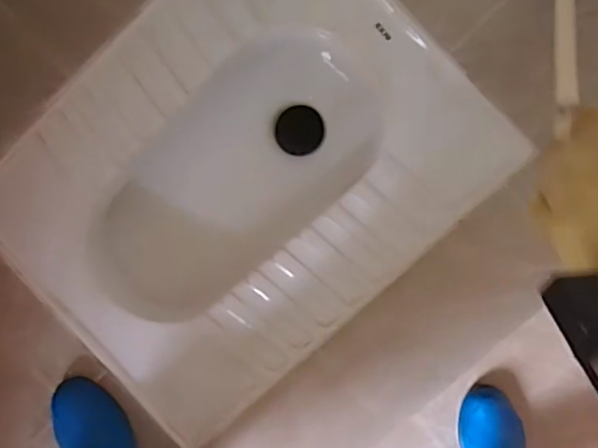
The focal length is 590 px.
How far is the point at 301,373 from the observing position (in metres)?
0.739

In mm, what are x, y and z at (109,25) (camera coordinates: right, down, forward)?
(-250, -261, 761)

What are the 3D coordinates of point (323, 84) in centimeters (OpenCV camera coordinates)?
(3.2, -19.4, 82.1)

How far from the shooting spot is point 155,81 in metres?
0.732

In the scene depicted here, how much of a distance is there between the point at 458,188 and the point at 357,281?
16.6 centimetres

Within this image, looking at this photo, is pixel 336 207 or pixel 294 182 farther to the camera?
pixel 294 182

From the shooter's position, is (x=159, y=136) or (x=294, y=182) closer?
(x=159, y=136)

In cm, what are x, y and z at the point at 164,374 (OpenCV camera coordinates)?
(-17.1, 18.9, 74.8)

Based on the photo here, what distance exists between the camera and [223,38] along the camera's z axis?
718 mm

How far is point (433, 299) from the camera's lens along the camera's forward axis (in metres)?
0.736

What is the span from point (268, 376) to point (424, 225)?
0.875ft

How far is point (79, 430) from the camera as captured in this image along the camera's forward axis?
732mm

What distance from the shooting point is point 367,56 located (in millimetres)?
726

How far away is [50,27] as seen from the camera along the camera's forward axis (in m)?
0.746

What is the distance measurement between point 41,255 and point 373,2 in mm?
524

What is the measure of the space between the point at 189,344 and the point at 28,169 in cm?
30.5

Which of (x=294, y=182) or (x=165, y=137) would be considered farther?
(x=294, y=182)

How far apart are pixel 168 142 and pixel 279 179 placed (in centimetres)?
16.8

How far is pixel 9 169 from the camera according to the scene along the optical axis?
0.747 metres

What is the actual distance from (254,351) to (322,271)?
0.130 meters

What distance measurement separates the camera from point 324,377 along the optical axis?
29.10 inches
